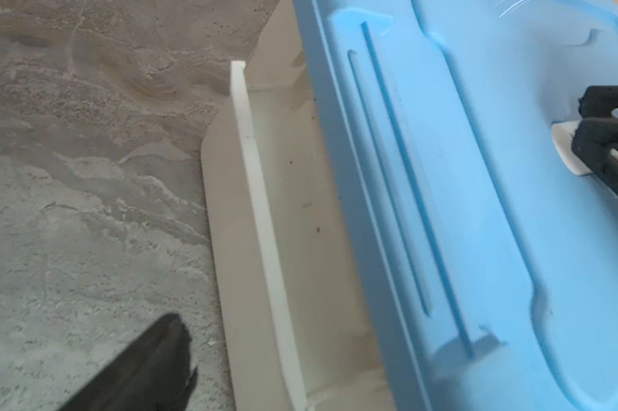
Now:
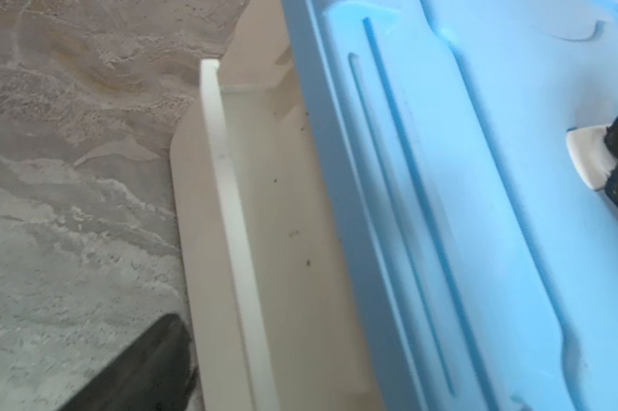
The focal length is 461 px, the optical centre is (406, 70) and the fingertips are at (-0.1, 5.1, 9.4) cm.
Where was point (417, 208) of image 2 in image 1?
[402, 171]
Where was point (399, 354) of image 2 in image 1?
[385, 284]
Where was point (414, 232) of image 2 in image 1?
[399, 189]
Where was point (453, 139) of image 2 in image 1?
[438, 127]
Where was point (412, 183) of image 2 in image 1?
[399, 152]
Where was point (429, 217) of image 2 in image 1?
[411, 178]
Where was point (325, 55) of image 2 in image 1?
[328, 51]
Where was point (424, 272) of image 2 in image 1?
[406, 220]
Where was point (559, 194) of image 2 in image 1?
[539, 173]
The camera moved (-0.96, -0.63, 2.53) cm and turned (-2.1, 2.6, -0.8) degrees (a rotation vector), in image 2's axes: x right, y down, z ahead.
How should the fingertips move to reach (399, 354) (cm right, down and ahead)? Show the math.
Match in image 1: (385, 284)
Lens distortion: small
With the camera's turn undone = (385, 284) rotated by (2.1, -2.6, 0.8) degrees = (362, 264)
Parallax in y = 264 − 354 = -90 px
Pixels from centre = 264 − 70 = 194 px
Depth = (focal length × move down − pixels from centre × move ahead) / parallax = (461 × (-0.63) − 194 × 2.53) / (-90) = (-290.43 − 490.82) / (-90) = -781.25 / (-90) = 8.7 cm
Right of the camera ≈ -0.1 cm
Down from the camera ≈ 5.0 cm
Offset = (right, down, depth) − fingertips = (-0.1, 5.0, 8.7) − (-0.1, 5.1, 9.4) = (0.0, -0.1, -0.7) cm
Would closing now pinch that exact spot? yes
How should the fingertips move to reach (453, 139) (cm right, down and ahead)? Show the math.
Match in image 1: (438, 127)
Lens distortion: small
With the camera's turn undone = (438, 127) rotated by (2.1, -2.6, 0.8) degrees = (416, 110)
Parallax in x = 416 − 453 = -37 px
Pixels from centre = 416 − 406 = 10 px
Depth = (focal length × move right − pixels from centre × move ahead) / parallax = (461 × (-0.96) − 10 × 2.53) / (-37) = (-442.56 − 25.3) / (-37) = -467.86 / (-37) = 12.6 cm
Right of the camera = (x − centre x) × depth / focal length = (453 − 406) × 12.6 / 461 = 1.3 cm
Down from the camera = (y − centre y) × depth / focal length = (139 − 70) × 12.6 / 461 = 1.9 cm
Offset = (right, down, depth) − fingertips = (1.3, 1.9, 12.6) − (-0.1, 5.1, 9.4) = (1.4, -3.2, 3.2) cm
Would closing now pinch that exact spot? no
